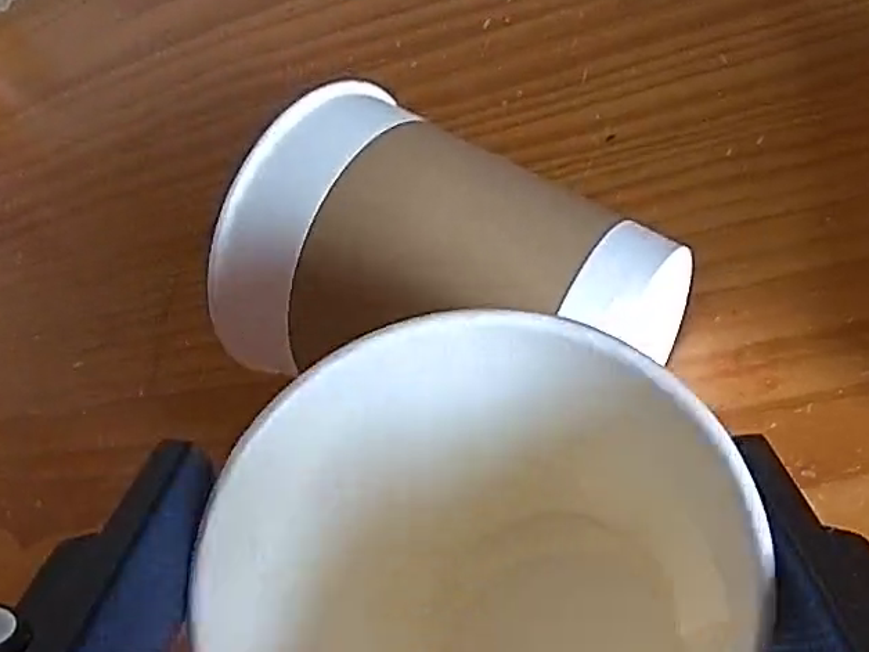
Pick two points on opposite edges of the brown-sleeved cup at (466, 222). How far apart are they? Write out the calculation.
Physical size ≈ 8.0 cm
Endpoints: (213, 231), (621, 217)
Size in the image = √((621 − 213)² + (231 − 217)²) = 408 px
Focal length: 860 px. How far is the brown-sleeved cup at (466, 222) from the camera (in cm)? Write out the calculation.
Distance from the camera = focal length × physical size ÷ size in the image = 860 × 8.0 ÷ 408 = 16.9 cm
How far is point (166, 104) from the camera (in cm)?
30.5
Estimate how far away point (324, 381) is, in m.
0.102
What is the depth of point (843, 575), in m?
0.080
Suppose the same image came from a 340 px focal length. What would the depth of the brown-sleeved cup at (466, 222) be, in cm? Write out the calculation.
Distance from the camera = focal length × physical size ÷ size in the image = 340 × 8.0 ÷ 408 = 6.7 cm
